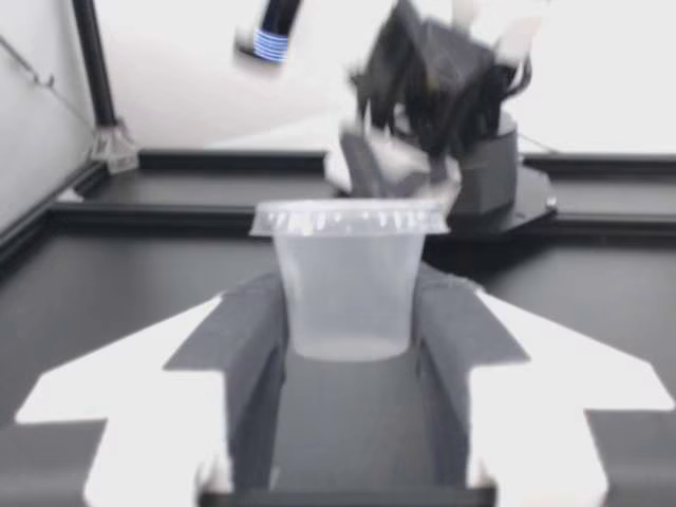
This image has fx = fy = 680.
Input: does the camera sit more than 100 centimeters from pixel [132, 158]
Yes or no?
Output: No.
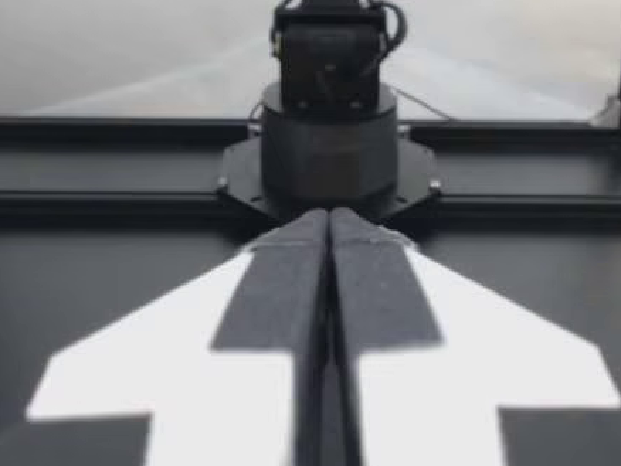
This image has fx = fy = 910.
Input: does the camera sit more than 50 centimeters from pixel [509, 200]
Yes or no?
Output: Yes.
